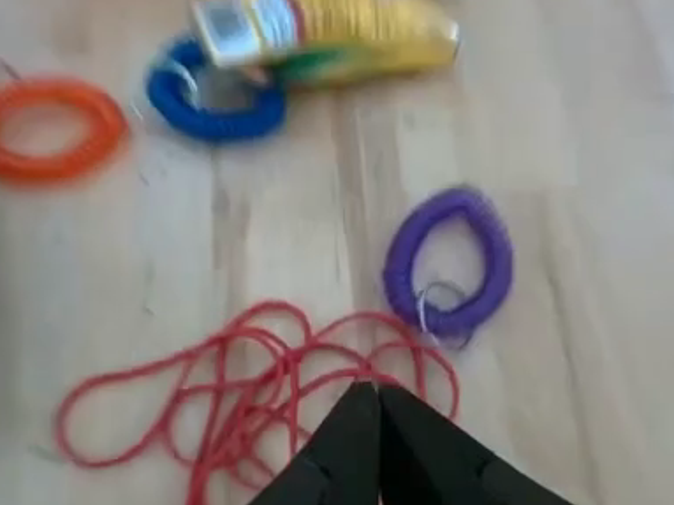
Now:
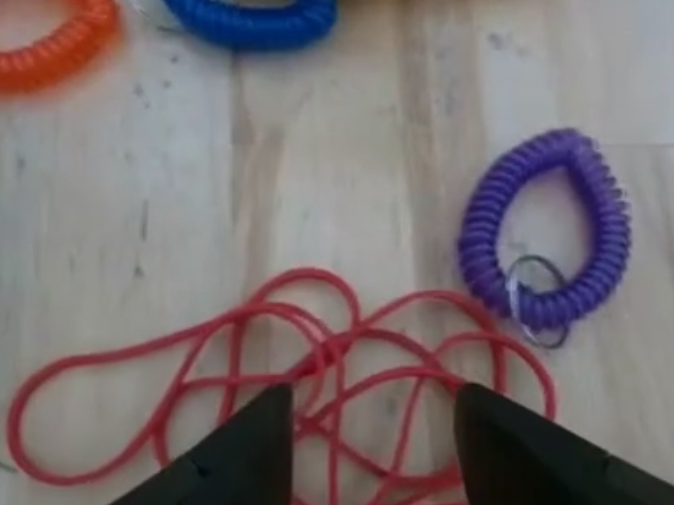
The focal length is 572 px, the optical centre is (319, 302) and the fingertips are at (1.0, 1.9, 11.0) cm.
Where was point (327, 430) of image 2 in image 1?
[288, 418]
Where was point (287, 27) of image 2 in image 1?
[251, 126]
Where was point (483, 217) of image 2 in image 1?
[401, 254]
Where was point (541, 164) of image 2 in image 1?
[445, 212]
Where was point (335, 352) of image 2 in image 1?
[291, 362]
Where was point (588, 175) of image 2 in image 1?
[481, 218]
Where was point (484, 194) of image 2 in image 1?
[402, 237]
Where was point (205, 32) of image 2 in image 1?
[190, 132]
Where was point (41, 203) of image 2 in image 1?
[73, 264]
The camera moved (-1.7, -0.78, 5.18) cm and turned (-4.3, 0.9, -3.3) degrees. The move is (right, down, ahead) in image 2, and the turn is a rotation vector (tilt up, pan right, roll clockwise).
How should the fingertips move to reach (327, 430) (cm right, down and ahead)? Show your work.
Match in image 1: (288, 418)
Lens distortion: small
Corrected for the turn = (288, 418) rotated by (4.3, -0.9, 3.3) degrees = (274, 372)
Parallax in y = 372 - 430 = -58 px
Pixels from centre = 372 - 302 = 70 px
Depth = (focal length * move down - pixels from centre * move ahead) / parallax = (572 * (-0.78) - 70 * 5.18) / (-58) = (-446.16 - 362.6) / (-58) = -808.76 / (-58) = 13.9 cm
Right of the camera = (x - centre x) * depth / focal length = (327 - 319) * 13.9 / 572 = 0.2 cm
Down from the camera = (y - centre y) * depth / focal length = (430 - 302) * 13.9 / 572 = 3.1 cm
Offset = (right, down, depth) - fingertips = (0.2, 3.1, 13.9) - (1.0, 1.9, 11.0) = (-0.8, 1.2, 2.9) cm
Would closing now pinch that exact spot? no
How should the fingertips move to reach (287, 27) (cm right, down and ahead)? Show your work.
Match in image 1: (251, 126)
Lens distortion: small
Corrected for the turn = (251, 126) rotated by (4.3, -0.9, 3.3) degrees = (252, 73)
Parallax in y = 73 - 27 = 46 px
Pixels from centre = 73 - 302 = -229 px
Depth = (focal length * move down - pixels from centre * move ahead) / parallax = (572 * (-0.78) - (-229) * 5.18) / 46 = (-446.16 - (-1186.22)) / 46 = 740.06 / 46 = 16.1 cm
Right of the camera = (x - centre x) * depth / focal length = (287 - 319) * 16.1 / 572 = -0.9 cm
Down from the camera = (y - centre y) * depth / focal length = (27 - 302) * 16.1 / 572 = -7.7 cm
Offset = (right, down, depth) - fingertips = (-0.9, -7.7, 16.1) - (1.0, 1.9, 11.0) = (-1.9, -9.6, 5.1) cm
Would closing now pinch that exact spot? no
